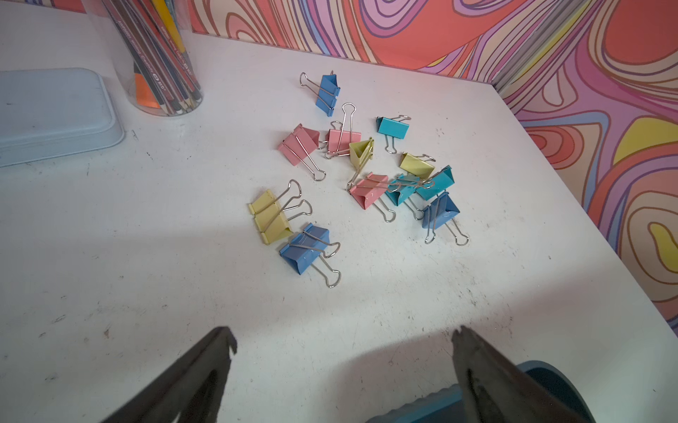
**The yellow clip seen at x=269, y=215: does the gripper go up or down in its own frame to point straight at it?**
down

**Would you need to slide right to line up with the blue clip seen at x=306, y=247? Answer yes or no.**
no

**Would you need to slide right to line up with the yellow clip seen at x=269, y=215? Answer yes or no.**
no

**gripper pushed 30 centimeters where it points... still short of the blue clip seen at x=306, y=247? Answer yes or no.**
no

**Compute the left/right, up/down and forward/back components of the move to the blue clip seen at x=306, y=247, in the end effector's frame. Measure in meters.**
left 0.035 meters; down 0.062 meters; forward 0.146 meters

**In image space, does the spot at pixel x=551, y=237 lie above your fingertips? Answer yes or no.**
yes

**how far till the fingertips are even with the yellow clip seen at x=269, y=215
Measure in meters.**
0.172 meters

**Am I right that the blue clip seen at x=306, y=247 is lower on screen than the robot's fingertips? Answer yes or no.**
no

